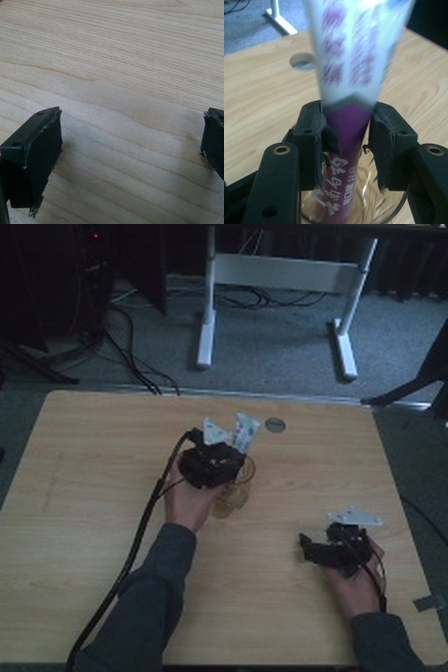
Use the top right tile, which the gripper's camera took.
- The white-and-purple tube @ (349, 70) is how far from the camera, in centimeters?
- About 8.1 cm from the camera.
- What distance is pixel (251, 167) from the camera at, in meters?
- I'd estimate 0.211 m.
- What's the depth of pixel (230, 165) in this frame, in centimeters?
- Its depth is about 21.0 cm.
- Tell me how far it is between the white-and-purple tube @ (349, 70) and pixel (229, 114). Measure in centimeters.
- The distance is about 22.2 cm.
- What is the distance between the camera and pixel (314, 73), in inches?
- The camera is 12.7 in from pixel (314, 73).
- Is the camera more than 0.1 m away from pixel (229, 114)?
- Yes.
